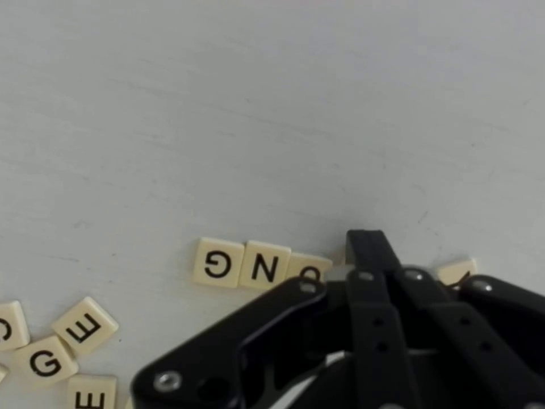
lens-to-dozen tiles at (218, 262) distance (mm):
171
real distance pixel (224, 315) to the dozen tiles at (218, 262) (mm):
24
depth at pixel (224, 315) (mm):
178
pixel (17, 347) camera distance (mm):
173
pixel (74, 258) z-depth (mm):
169
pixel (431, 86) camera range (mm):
164
